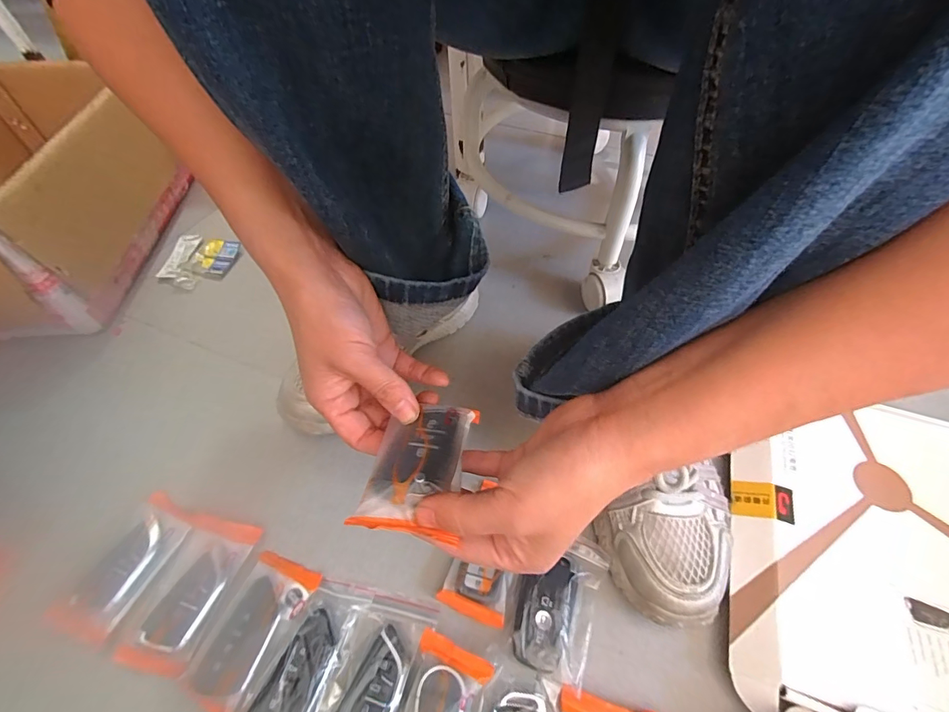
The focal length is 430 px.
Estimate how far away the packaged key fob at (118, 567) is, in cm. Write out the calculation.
Opposite edges: (178, 507), (65, 632)
Actual size ≈ 13.4 cm
Size in the image = √((178 − 65)² + (632 − 507)²) = 169 px
Depth = focal length × actual size / size in the image = 430 × 13.4 / 169 = 34.1 cm
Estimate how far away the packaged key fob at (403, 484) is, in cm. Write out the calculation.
Opposite edges: (432, 405), (404, 532)
Actual size ≈ 7.4 cm
Size in the image = √((432 − 404)² + (532 − 405)²) = 130 px
Depth = focal length × actual size / size in the image = 430 × 7.4 / 130 = 24.5 cm
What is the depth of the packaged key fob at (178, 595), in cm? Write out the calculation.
Opposite edges: (227, 521), (141, 671)
Actual size ≈ 13.2 cm
Size in the image = √((227 − 141)² + (671 − 521)²) = 173 px
Depth = focal length × actual size / size in the image = 430 × 13.2 / 173 = 32.8 cm
